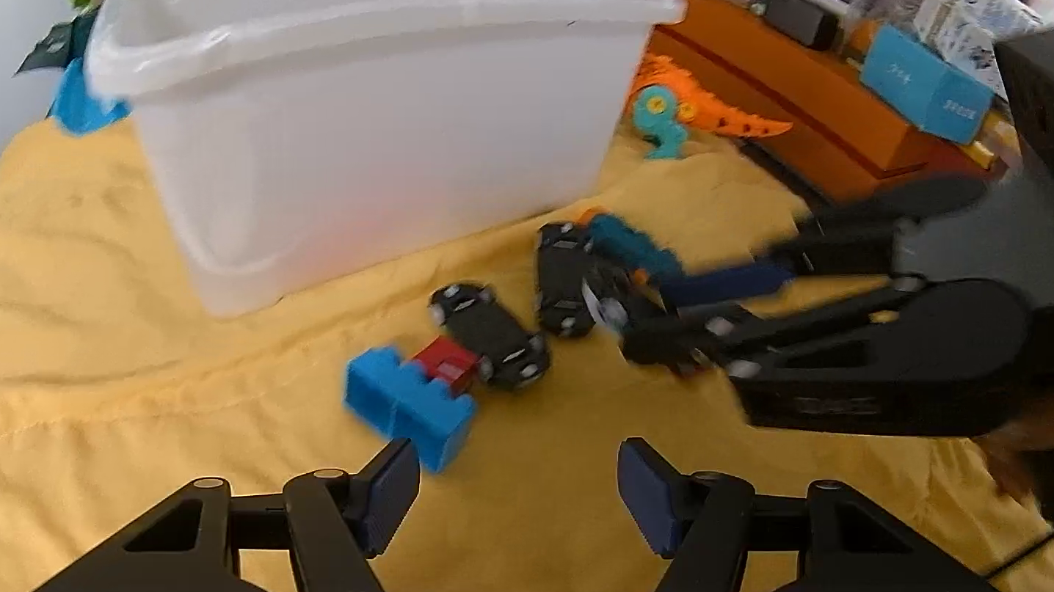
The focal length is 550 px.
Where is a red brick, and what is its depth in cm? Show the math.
Pixel: (448, 362)
Edge pixels: (425, 347), (471, 380)
Size in the image = √((471 - 425)² + (380 - 347)²) = 57 px
True size ≈ 2.2 cm
Distance from the camera = focal length × true size / size in the image = 550 × 2.2 / 57 = 21.2 cm
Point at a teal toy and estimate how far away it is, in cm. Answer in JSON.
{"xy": [632, 245], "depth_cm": 27.2}
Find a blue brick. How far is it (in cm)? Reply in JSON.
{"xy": [408, 403], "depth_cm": 18.5}
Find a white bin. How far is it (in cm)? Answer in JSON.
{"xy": [386, 98], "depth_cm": 19.0}
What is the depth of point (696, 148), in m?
0.38
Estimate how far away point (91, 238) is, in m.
0.24
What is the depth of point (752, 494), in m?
0.09
